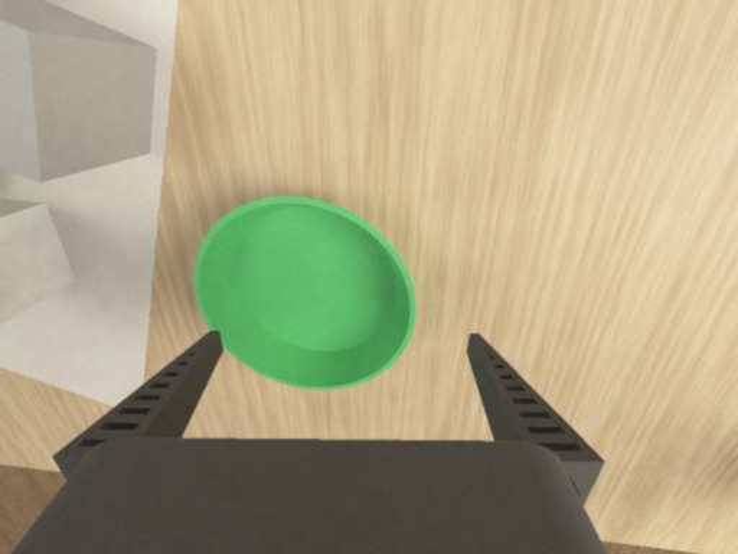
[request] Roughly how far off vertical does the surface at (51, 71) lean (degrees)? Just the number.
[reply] 0
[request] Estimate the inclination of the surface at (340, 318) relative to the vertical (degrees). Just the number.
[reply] 90
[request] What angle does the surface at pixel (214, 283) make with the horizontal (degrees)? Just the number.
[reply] 69
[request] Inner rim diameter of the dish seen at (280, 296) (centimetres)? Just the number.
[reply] 13.6
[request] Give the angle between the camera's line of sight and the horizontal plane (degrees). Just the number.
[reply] 61
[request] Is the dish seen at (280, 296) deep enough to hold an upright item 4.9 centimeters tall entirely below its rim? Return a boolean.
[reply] false
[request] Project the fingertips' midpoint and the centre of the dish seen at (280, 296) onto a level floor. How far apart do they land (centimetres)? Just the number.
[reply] 4.5
